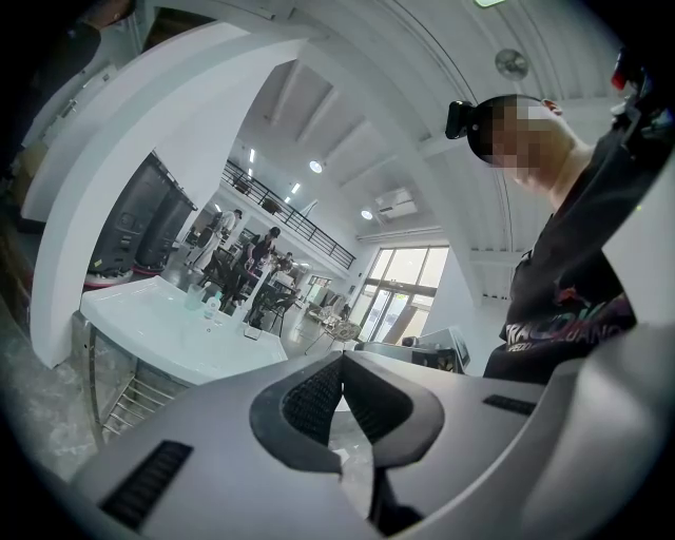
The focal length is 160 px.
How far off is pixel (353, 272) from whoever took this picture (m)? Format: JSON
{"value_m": 7.22}
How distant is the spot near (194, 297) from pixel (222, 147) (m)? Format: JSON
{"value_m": 3.14}
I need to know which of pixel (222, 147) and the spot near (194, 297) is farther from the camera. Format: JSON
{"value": "pixel (222, 147)"}
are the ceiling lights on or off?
they're on
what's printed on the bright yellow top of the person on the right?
the top is black, not yellow, with lettering on it
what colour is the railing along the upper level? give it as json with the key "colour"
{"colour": "black"}
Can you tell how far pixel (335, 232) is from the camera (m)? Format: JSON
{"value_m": 6.89}
